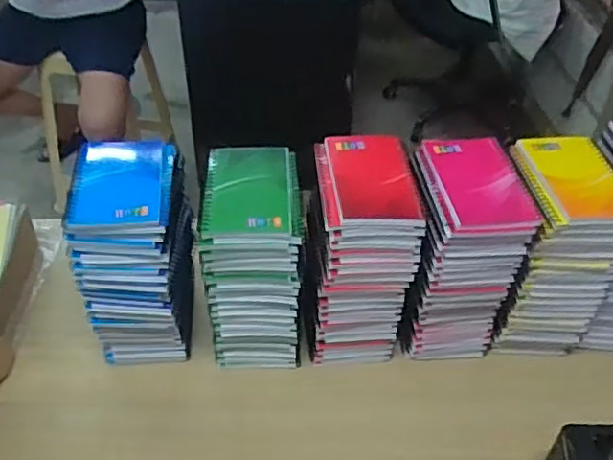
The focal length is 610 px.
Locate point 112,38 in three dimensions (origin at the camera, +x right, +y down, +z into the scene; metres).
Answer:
(-0.638, -0.629, 2.011)

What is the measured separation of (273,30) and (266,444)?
1815 millimetres

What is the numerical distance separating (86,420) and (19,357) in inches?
4.99

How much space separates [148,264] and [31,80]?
191.6 centimetres

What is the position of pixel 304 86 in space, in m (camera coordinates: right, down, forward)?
(-0.009, -0.544, 2.322)

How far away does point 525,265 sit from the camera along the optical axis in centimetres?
62.6

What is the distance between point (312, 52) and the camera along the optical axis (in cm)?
226.6

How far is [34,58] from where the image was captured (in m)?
2.192

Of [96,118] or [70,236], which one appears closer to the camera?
[70,236]

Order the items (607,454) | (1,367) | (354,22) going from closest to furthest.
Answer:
(607,454) → (1,367) → (354,22)

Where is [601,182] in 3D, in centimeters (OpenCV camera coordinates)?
(29.6, -4.8, 61.3)

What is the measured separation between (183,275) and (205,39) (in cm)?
175.1

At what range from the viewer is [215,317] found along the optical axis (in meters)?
0.639

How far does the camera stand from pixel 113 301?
24.89 inches

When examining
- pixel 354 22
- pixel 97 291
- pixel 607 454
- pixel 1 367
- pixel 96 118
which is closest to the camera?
pixel 607 454

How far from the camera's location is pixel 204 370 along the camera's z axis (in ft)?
2.293

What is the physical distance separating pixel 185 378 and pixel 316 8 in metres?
1.783

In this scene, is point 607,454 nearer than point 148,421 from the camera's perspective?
Yes

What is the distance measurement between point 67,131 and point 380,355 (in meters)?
2.055

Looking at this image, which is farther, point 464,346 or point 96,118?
point 96,118

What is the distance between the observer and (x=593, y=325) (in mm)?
706

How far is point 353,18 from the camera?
222.4 centimetres

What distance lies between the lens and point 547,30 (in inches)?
102.96
